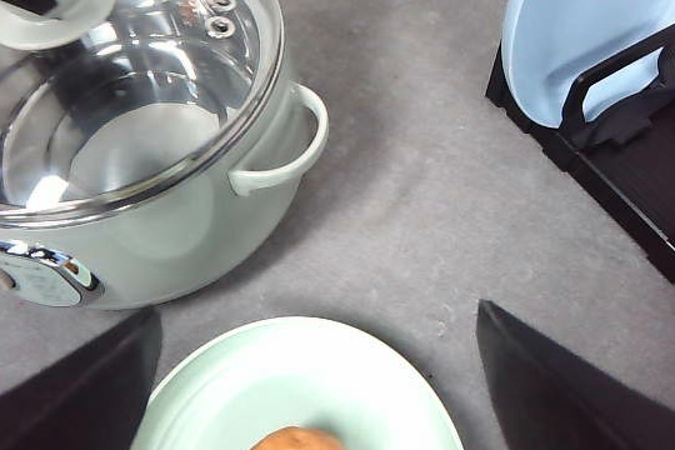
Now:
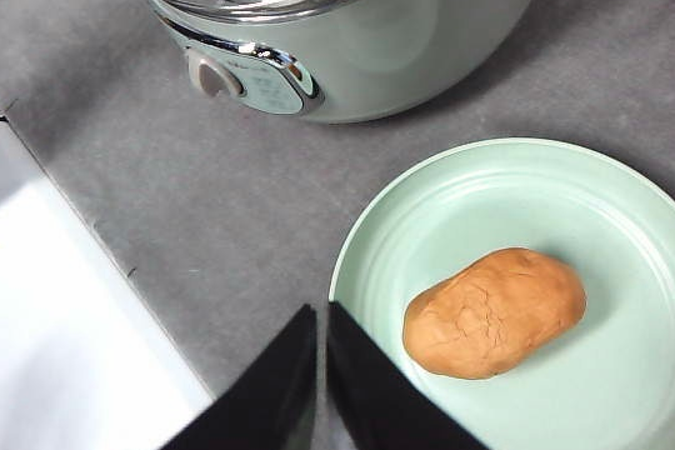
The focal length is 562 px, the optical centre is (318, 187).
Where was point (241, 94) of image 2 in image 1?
[14, 288]
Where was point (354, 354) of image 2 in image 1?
on the gripper
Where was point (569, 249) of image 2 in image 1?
[339, 418]
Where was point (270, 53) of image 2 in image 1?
[44, 253]
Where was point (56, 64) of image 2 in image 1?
out of view
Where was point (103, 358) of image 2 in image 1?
out of view
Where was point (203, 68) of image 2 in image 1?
out of view
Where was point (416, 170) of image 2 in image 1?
[199, 354]
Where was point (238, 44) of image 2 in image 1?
[9, 245]
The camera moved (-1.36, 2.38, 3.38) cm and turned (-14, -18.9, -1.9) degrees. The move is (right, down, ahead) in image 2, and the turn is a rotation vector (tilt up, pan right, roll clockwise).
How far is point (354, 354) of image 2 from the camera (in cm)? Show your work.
Match in image 1: it moves with the camera, so can't triangulate
Estimated depth ≈ 9.7 cm
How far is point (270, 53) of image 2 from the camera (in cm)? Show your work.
Match in image 1: (44, 253)
Lens distortion: small
Corrected for the turn = (44, 253) rotated by (14, 18.9, 1.9) degrees = (249, 109)
Disparity in y = 109 − 53 = 56 px
Pixels from centre = 109 − 187 = -78 px
Depth = (focal length × move down − pixels from centre × move ahead) ÷ disparity = (562 × 2.38 − (-78) × 3.38) ÷ 56 = (1337.56 − (-263.64)) ÷ 56 = 1601.2 ÷ 56 = 28.6 cm
